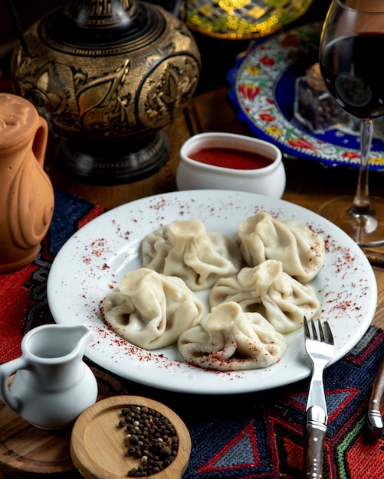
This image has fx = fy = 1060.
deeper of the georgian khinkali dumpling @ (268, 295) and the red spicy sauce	the red spicy sauce
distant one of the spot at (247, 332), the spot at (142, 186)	the spot at (142, 186)
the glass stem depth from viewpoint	100 centimetres
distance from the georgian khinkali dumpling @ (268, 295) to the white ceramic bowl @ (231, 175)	16 centimetres
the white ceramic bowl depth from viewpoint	102 centimetres
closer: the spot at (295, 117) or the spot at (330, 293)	the spot at (330, 293)
